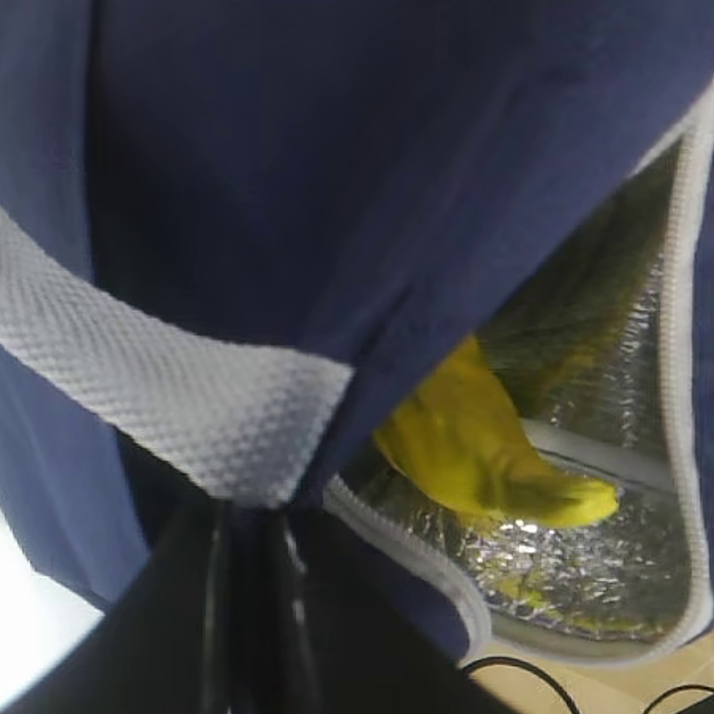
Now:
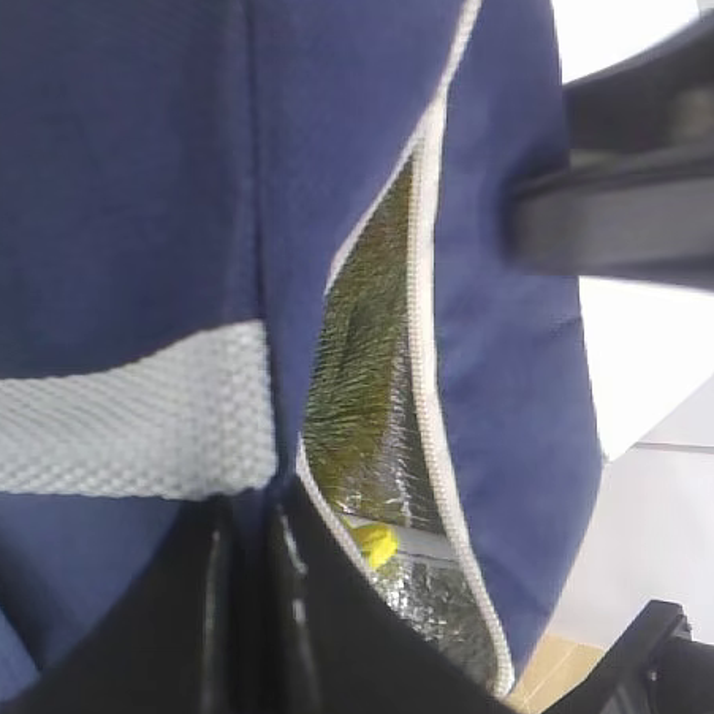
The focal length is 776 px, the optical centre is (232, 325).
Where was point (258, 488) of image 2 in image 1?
moved
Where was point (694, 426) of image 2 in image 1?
out of view
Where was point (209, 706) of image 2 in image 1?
on the gripper
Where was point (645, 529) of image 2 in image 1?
out of view
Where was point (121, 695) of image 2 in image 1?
on the gripper
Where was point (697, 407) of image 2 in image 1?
out of view
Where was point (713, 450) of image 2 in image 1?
out of view
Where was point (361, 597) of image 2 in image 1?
on the gripper
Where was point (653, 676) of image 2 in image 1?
out of view
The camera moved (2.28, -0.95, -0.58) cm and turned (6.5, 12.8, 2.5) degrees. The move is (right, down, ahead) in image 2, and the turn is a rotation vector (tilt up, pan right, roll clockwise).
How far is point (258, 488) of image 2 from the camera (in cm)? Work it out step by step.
Same point in image 1: it moved, so can't triangulate
Depth by eye ~ 10.0 cm
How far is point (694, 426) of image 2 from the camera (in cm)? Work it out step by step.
Same point in image 1: out of view, so can't triangulate
Depth by eye ~ 103.5 cm
